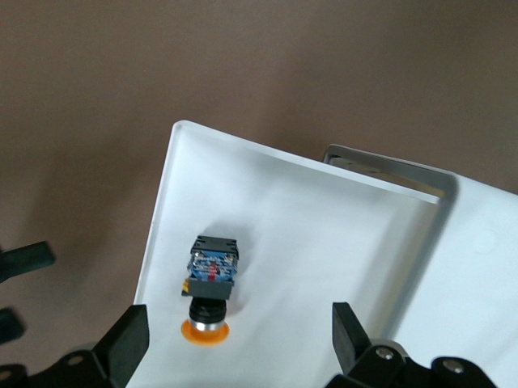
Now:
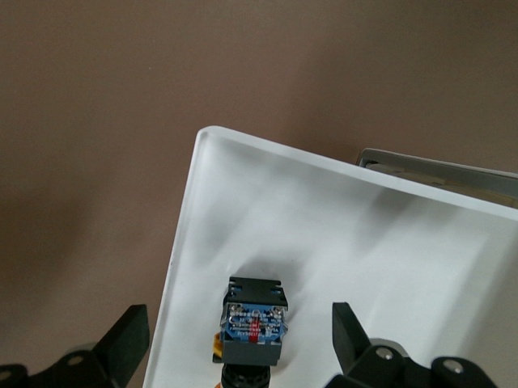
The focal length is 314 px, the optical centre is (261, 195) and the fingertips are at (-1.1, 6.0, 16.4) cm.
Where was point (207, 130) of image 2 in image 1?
[181, 123]
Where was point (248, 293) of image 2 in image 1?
[209, 245]
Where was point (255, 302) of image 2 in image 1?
[212, 250]
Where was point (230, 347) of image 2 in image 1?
[194, 284]
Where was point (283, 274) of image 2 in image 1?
[239, 234]
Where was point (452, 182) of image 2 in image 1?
[385, 171]
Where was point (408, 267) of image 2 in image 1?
[338, 234]
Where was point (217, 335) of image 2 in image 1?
[187, 277]
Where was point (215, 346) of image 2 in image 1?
[184, 284]
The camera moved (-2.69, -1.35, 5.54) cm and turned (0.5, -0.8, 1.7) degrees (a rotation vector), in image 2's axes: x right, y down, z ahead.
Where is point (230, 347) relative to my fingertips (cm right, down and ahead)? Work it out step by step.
In image 1: (194, 284)
Lens distortion: small
Corrected for the turn = (194, 284) rotated by (-0.5, 0.8, -1.7) degrees = (201, 289)
Shift in y = 289 - 347 = -58 px
Pixels from centre = 289 - 195 = 94 px
Depth = (focal length * move down - pixels from centre * move ahead) / shift = (314 * (-1.35) - 94 * 5.54) / (-58) = (-423.9 - 520.76) / (-58) = -944.66 / (-58) = 16.3 cm
Right of the camera = (x - centre x) * depth / focal length = (230 - 261) * 16.3 / 314 = -1.6 cm
Down from the camera = (y - centre y) * depth / focal length = (347 - 195) * 16.3 / 314 = 7.9 cm
From the fingertips = (right, down, depth) - fingertips = (-1.6, 7.9, 16.3) - (-1.1, 6.0, 16.4) = (-0.5, 1.9, -0.1) cm
Would the fingertips close on that exact spot? no
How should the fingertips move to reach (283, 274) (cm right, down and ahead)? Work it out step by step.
In image 1: (239, 234)
Lens distortion: small
Corrected for the turn = (239, 234) rotated by (-0.5, 0.8, -1.7) degrees = (245, 237)
Shift in x = 245 - 283 = -38 px
Pixels from centre = 245 - 261 = -16 px
Depth = (focal length * move right - pixels from centre * move ahead) / shift = (314 * (-2.69) - (-16) * 5.54) / (-38) = (-844.66 - (-88.64)) / (-38) = -756.02 / (-38) = 19.9 cm
Right of the camera = (x - centre x) * depth / focal length = (283 - 261) * 19.9 / 314 = 1.4 cm
Down from the camera = (y - centre y) * depth / focal length = (274 - 195) * 19.9 / 314 = 5.0 cm
From the fingertips = (right, down, depth) - fingertips = (1.4, 5.0, 19.9) - (-1.1, 6.0, 16.4) = (2.5, -1.0, 3.5) cm
Would the fingertips close on that exact spot? no
